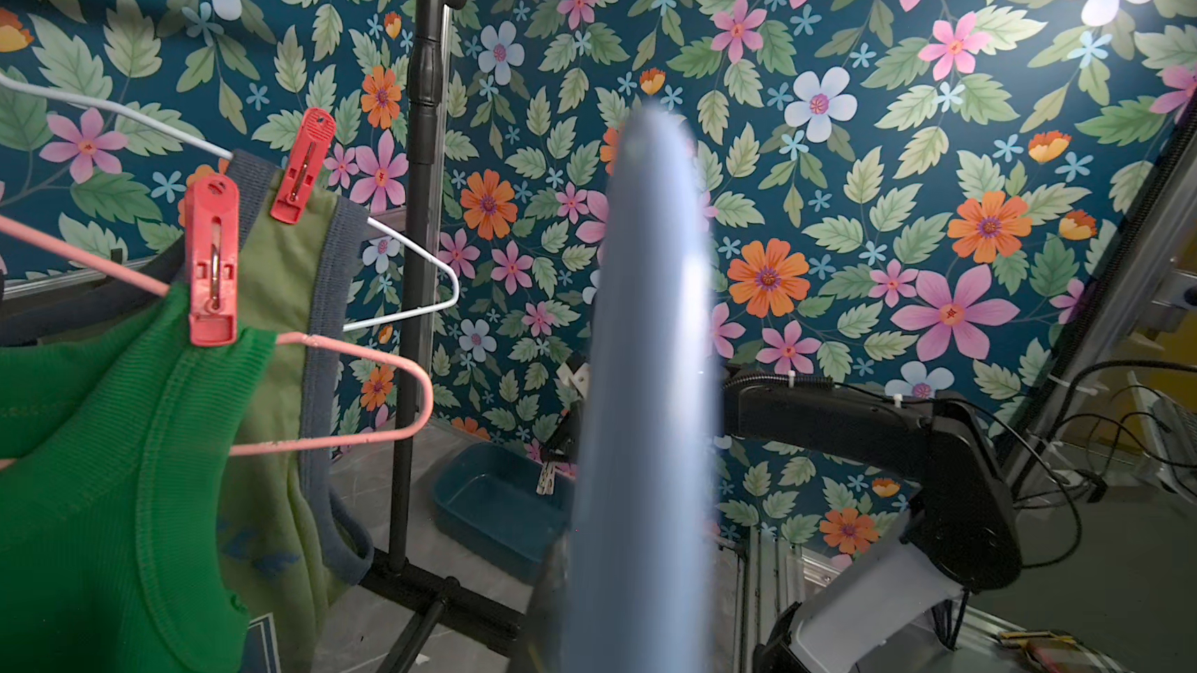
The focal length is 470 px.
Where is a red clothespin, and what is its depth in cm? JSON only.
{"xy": [318, 123], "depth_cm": 22.8}
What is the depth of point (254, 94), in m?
0.56
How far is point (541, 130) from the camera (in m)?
0.80
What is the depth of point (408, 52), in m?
0.75
